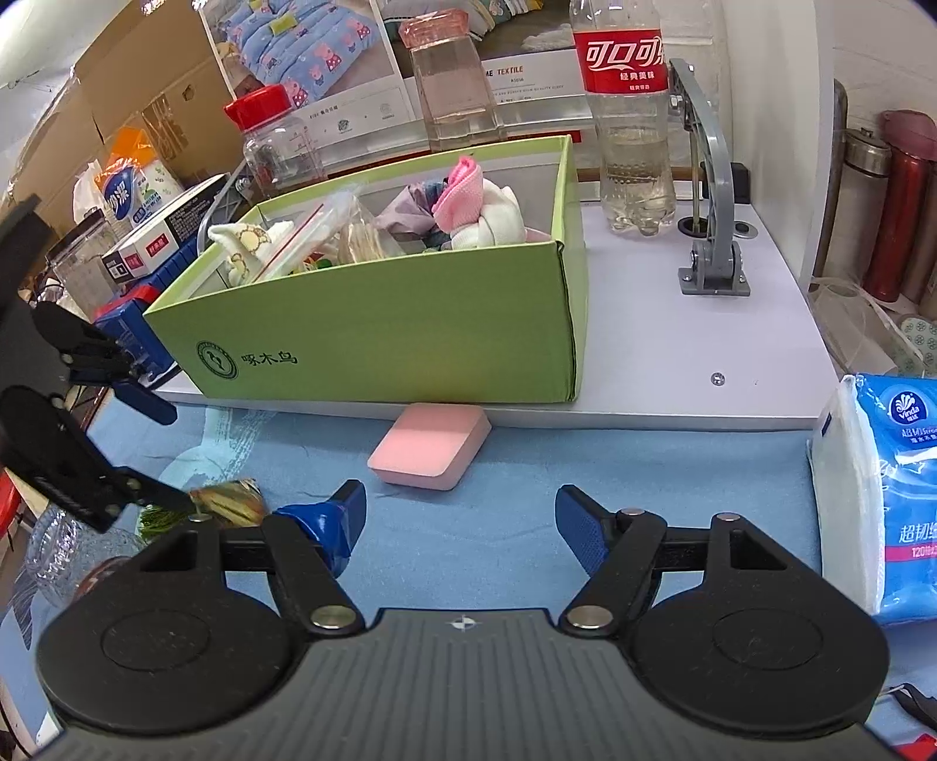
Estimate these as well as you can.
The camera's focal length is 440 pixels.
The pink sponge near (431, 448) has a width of 1.8 inches.
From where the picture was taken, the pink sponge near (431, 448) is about 8.3 inches away.
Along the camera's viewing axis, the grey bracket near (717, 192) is 7.6 inches out.
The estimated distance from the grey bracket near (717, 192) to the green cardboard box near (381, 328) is 7.6 inches.
